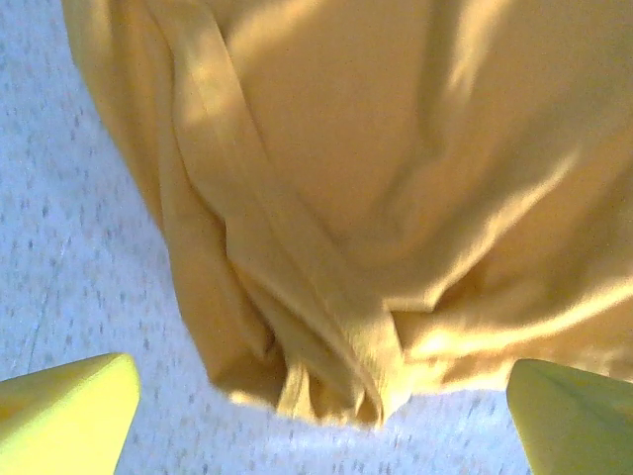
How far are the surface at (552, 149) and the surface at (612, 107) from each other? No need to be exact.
4 centimeters
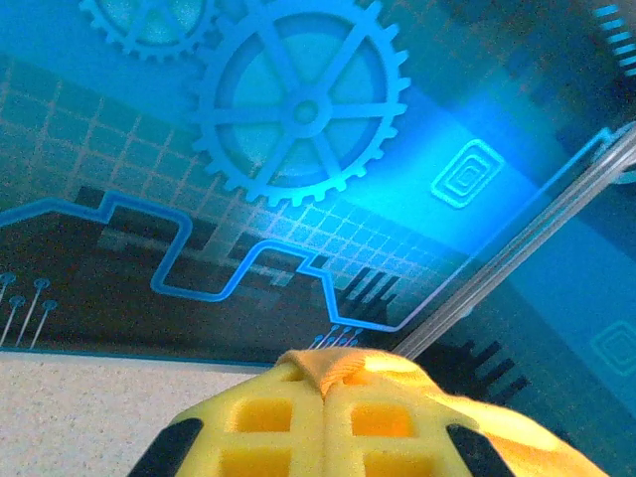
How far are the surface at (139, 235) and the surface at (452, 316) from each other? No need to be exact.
72 centimeters
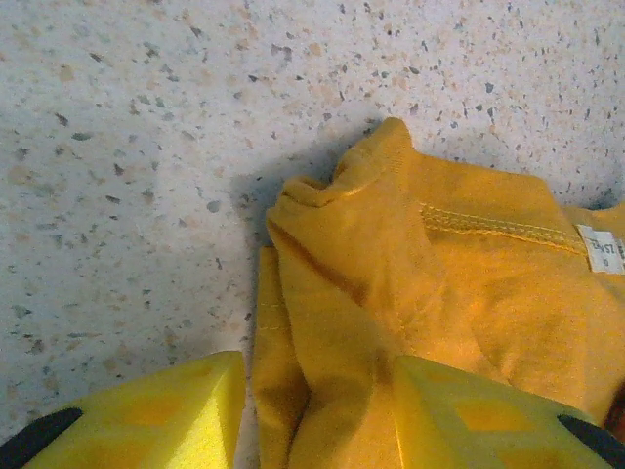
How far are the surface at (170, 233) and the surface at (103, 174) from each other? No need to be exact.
2 centimeters
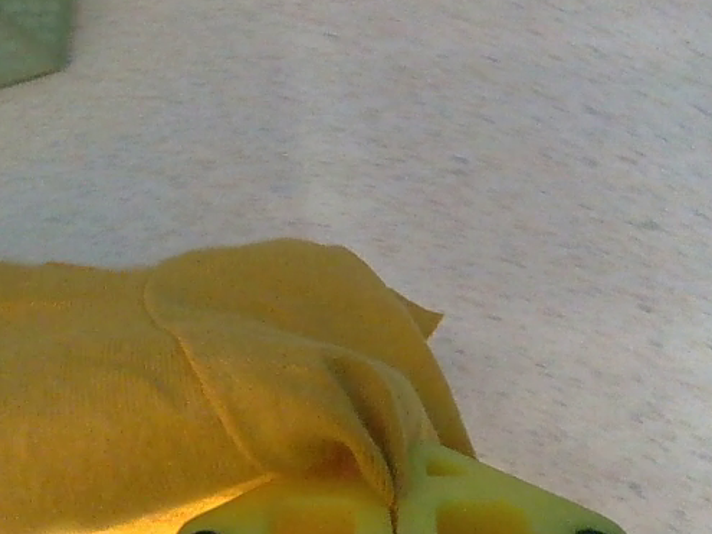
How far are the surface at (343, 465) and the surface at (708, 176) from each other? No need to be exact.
28 centimeters
